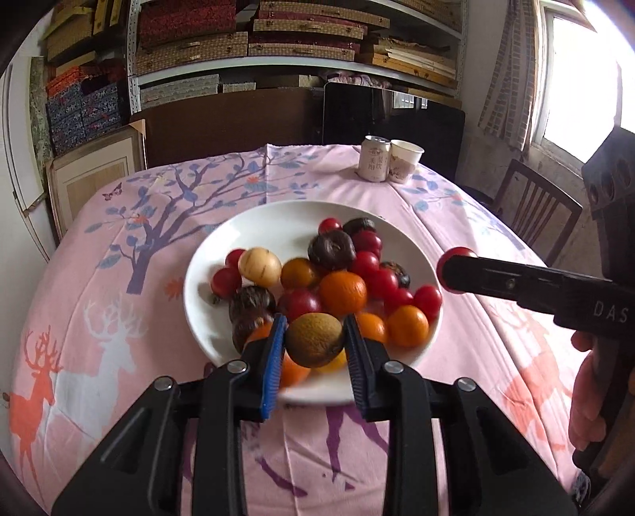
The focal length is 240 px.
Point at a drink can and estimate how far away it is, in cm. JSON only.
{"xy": [376, 147], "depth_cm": 44.2}
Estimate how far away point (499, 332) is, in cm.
22.1
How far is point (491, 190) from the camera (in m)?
1.21
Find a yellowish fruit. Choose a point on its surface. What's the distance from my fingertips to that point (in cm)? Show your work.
Where the fingertips would meet: at (313, 325), depth ≈ 13.1 cm
Yellowish fruit: at (258, 266), depth ≈ 20.9 cm
Forward = object depth − fingertip depth = 20.9 − 13.1 = 7.8 cm
Right of the fingertips ≈ -4.8 cm
Down from the fingertips ≈ -3.1 cm
Total distance = √(forward² + right² + down²) = √(7.8² + (-4.8)² + (-3.1)²) = 9.7 cm
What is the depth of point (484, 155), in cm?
117.3
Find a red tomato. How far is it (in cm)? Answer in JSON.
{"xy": [428, 300], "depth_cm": 19.8}
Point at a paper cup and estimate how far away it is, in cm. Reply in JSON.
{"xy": [406, 154], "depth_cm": 44.6}
